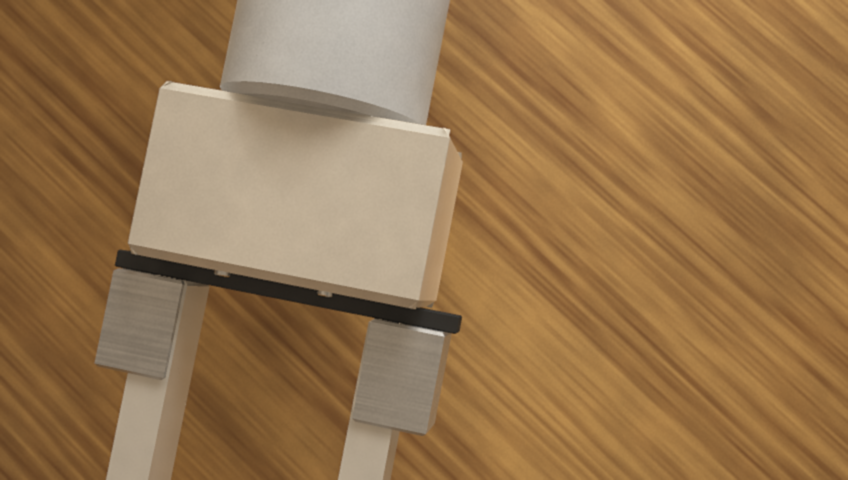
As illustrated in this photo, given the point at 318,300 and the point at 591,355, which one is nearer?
the point at 318,300

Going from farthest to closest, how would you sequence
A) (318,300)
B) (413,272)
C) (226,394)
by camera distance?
1. (226,394)
2. (318,300)
3. (413,272)

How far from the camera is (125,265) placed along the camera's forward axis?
0.313 metres

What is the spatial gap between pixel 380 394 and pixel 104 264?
22.0 cm

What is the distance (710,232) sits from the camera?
0.459m

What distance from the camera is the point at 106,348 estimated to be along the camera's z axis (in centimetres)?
30.5

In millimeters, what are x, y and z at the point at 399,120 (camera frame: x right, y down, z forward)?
(-8, -38, 295)

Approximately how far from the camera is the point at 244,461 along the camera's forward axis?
44.3 centimetres

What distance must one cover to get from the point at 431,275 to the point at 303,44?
0.273 feet

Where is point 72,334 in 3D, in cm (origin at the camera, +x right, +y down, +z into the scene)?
(-17.0, 4.6, 45.2)

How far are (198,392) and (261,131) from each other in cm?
19.9

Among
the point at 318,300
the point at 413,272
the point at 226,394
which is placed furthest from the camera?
the point at 226,394

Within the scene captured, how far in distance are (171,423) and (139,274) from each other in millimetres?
52

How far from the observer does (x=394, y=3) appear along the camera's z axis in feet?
0.941

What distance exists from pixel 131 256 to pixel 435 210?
10.7 centimetres

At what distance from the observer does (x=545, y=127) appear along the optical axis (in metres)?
0.468

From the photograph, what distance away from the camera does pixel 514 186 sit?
0.463 metres

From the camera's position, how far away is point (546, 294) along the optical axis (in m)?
0.455

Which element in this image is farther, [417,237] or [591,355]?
[591,355]

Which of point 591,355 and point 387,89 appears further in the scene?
point 591,355

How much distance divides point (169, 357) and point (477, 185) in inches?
8.02

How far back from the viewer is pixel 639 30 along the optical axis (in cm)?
47.5

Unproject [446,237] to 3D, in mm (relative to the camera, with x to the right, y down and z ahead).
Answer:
(8, -1, 326)
